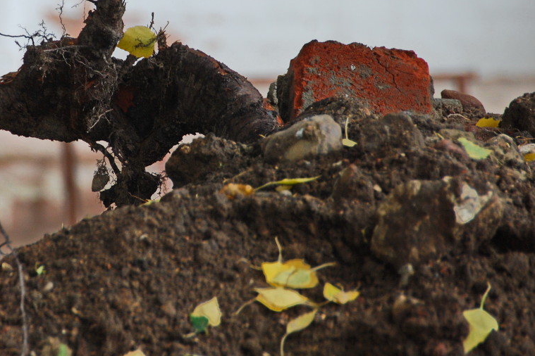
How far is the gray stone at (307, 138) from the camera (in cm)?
444.9
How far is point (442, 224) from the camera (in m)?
4.376
